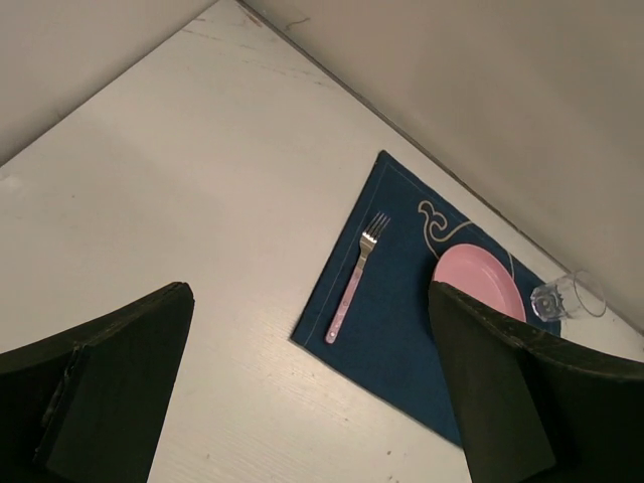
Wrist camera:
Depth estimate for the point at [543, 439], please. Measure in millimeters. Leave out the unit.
73
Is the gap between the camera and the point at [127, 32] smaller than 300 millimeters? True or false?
False.
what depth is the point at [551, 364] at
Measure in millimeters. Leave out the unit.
71
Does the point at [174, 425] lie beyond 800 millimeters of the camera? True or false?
False.
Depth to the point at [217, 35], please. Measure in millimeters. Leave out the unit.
594
